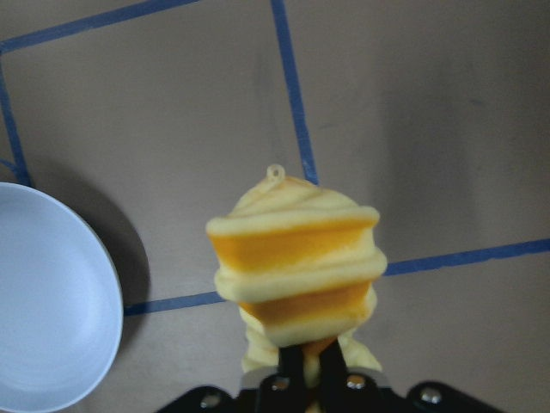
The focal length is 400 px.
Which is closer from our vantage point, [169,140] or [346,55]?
[346,55]

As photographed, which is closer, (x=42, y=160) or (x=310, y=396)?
(x=310, y=396)

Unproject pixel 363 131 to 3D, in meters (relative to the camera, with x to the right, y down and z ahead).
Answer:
(0.066, -0.058, 0.307)

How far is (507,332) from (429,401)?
25.8cm

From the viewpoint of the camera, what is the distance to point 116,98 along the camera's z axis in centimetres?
32.7

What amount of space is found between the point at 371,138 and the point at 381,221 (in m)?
0.07

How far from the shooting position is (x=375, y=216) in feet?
0.48

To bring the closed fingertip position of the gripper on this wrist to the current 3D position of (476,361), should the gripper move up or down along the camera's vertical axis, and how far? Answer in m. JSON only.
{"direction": "down", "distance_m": 0.066}

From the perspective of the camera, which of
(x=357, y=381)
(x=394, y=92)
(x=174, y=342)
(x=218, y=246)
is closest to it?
(x=357, y=381)

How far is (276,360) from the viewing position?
0.14 meters

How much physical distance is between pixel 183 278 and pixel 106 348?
0.09m

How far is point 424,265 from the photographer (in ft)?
1.03

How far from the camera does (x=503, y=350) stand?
31.5 centimetres

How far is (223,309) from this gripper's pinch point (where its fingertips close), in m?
0.19

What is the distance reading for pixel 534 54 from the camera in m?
0.29

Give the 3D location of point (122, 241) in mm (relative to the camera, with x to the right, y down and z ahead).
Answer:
(-132, 30, 342)

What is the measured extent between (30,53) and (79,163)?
0.326 feet

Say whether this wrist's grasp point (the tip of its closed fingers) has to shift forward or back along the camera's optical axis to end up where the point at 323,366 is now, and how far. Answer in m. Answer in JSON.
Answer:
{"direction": "back", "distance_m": 0.033}

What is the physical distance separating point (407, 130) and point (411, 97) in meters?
0.02

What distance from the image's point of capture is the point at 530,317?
1.013ft

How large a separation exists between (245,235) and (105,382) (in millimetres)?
312

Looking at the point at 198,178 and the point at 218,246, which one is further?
the point at 198,178

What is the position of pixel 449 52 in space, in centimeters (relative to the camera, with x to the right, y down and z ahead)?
(12.7, -11.3, 29.2)

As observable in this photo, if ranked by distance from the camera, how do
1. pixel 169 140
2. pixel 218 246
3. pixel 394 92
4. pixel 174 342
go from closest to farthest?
pixel 218 246 → pixel 394 92 → pixel 169 140 → pixel 174 342

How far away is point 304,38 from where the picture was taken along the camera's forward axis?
30.3cm

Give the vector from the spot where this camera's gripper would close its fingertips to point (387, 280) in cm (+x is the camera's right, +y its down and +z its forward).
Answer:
(7.6, 0.2, 15.9)

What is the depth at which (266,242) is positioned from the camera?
0.13 metres
